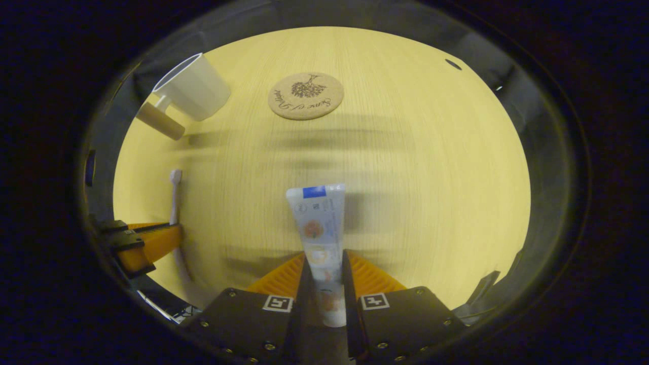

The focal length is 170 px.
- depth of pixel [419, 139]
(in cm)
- about 15.4 cm
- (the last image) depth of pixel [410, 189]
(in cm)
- about 14.6 cm
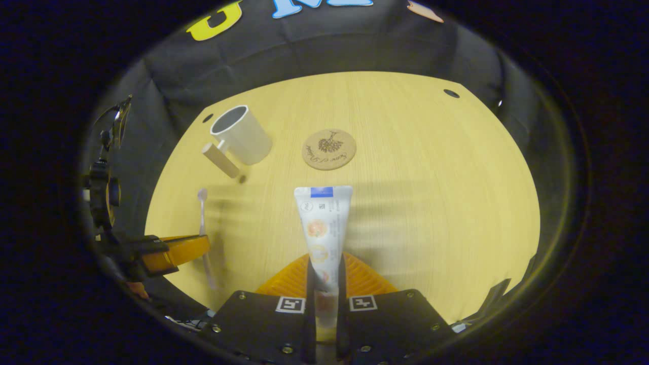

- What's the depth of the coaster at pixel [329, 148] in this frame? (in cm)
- about 26.3 cm
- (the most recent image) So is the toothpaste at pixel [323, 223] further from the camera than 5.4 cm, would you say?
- yes
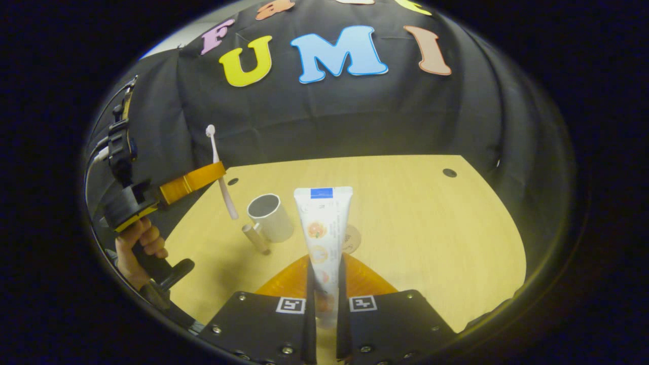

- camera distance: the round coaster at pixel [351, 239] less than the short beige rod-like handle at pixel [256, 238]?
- no
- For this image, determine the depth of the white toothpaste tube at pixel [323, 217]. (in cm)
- about 10.2 cm
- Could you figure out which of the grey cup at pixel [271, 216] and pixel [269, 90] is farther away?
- pixel [269, 90]
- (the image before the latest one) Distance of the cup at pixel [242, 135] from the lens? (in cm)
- about 21.6 cm
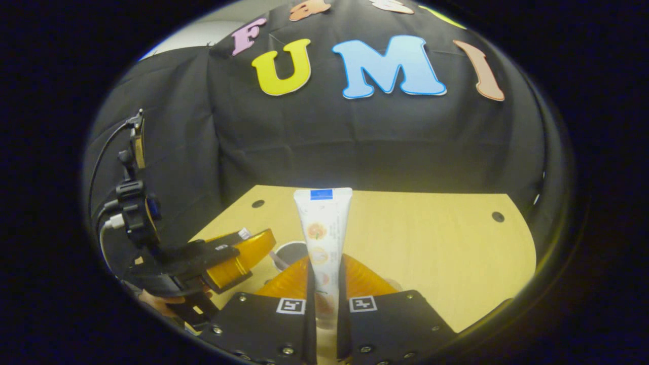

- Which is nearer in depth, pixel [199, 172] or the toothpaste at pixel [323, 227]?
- the toothpaste at pixel [323, 227]
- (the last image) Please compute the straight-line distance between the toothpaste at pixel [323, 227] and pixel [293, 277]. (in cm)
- about 4.9 cm
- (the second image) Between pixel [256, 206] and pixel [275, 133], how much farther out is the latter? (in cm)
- about 7.6 cm
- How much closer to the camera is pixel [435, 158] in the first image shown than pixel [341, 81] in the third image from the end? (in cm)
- 25.4 cm
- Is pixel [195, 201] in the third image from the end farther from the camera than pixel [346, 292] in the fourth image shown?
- yes
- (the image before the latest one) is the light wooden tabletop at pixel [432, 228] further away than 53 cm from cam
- no
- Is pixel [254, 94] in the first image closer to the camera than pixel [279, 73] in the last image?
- yes
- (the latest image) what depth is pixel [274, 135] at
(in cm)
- about 70.8 cm
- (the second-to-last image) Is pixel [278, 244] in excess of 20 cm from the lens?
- yes
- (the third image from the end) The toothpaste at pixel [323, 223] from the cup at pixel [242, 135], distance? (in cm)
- about 20.4 cm
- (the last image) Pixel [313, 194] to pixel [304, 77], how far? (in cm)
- about 67.2 cm
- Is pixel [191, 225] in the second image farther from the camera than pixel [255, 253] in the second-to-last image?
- no
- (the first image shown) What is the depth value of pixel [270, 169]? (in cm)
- about 15.0 cm
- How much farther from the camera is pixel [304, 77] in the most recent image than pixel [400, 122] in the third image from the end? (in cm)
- 24.8 cm
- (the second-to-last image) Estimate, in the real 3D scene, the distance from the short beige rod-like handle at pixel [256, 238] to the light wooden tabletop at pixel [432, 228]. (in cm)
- about 36.7 cm
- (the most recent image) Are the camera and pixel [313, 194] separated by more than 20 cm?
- no
